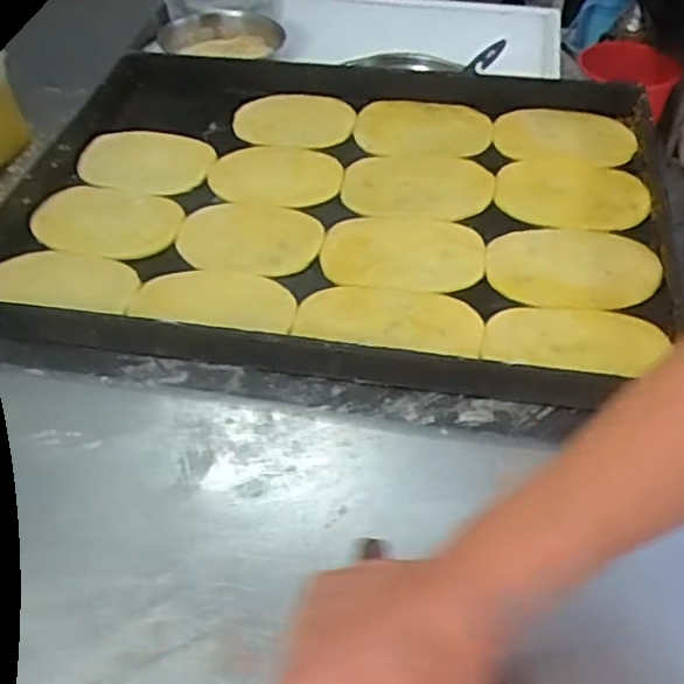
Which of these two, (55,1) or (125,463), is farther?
(55,1)

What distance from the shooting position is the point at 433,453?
499mm

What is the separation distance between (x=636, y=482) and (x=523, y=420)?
0.186 meters

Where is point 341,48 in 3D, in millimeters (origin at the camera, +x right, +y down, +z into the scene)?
(-1, -453, 1105)

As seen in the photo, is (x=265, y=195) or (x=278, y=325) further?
(x=265, y=195)

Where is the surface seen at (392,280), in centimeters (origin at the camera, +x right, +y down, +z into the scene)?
(4.3, -5.1, 60.1)

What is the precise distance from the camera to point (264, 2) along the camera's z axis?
3.171 ft

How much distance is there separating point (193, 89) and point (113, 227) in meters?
0.217

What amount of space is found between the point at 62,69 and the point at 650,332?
1025 millimetres

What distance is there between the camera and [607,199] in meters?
0.666

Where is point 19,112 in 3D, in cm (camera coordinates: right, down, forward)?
(-34.1, -24.3, 75.7)

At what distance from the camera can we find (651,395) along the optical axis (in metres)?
0.335

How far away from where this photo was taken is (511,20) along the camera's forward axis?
1.220 meters

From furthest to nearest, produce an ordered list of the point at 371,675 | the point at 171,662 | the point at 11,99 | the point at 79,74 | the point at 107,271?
the point at 79,74 → the point at 11,99 → the point at 107,271 → the point at 171,662 → the point at 371,675

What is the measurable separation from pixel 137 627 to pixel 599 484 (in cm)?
26.7

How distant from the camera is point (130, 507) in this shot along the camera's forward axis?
18.39 inches

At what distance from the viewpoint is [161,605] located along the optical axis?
0.417 metres

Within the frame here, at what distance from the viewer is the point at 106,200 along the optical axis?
67.0 centimetres

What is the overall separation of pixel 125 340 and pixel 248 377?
3.80 inches

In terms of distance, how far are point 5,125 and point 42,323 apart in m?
0.302

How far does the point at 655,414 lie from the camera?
32.7 cm

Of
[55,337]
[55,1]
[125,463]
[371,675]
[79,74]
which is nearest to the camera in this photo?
[371,675]
